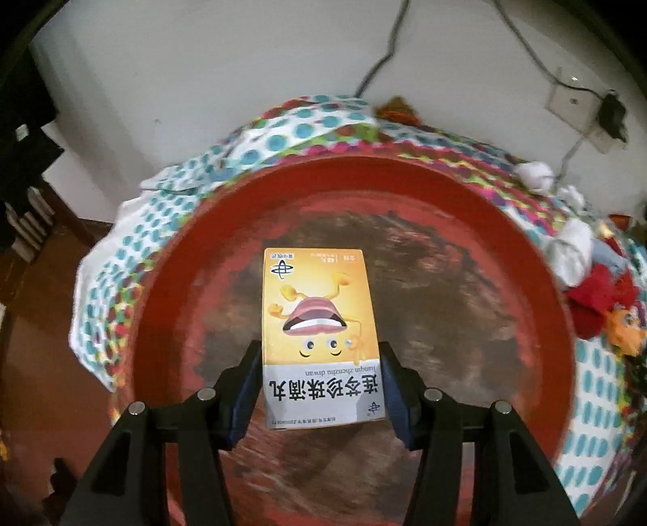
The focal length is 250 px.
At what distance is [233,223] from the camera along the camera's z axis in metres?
0.190

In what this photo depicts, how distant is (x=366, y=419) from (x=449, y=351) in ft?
0.292

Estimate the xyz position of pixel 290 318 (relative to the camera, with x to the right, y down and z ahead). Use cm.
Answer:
(-1.3, 1.7, 10.6)

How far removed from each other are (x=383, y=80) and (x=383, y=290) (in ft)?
1.008

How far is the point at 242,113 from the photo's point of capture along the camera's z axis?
0.360 metres

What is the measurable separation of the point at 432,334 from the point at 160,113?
620 mm

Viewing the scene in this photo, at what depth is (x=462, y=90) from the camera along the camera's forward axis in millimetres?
229

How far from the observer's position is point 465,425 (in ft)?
0.198

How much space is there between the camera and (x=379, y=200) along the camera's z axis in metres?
0.214

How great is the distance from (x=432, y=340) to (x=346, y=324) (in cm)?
8.3

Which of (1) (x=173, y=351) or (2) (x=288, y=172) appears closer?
(1) (x=173, y=351)

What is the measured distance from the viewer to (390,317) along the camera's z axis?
16.4 centimetres

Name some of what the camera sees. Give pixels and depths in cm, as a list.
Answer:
- yellow box (320,332): 10.6 cm
- red tray (526,259): 15.6 cm

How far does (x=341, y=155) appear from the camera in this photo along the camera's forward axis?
0.635ft

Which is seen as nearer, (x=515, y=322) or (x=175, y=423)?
(x=175, y=423)

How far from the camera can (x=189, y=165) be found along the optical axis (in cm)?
44.4

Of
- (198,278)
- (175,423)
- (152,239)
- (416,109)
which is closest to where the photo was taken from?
(175,423)

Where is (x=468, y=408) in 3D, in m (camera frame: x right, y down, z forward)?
(0.052, 0.046, 0.067)
